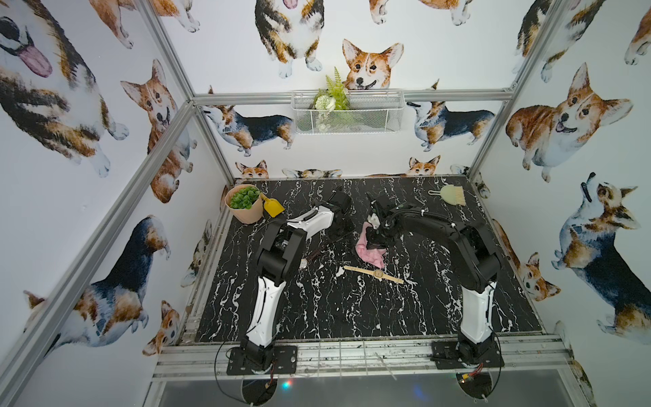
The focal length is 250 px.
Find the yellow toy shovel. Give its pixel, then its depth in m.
(274, 208), 1.118 m
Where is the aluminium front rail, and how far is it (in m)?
(199, 360), 0.770 m
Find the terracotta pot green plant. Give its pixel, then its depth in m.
(245, 202), 0.966 m
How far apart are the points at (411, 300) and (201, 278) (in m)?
0.787
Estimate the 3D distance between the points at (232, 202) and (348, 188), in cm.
51.3
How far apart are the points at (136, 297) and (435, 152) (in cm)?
120.8
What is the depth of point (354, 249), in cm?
95.1
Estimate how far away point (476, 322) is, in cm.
61.4
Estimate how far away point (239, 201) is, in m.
0.978
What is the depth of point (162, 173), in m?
0.782
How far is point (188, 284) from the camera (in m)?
0.919
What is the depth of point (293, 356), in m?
0.753
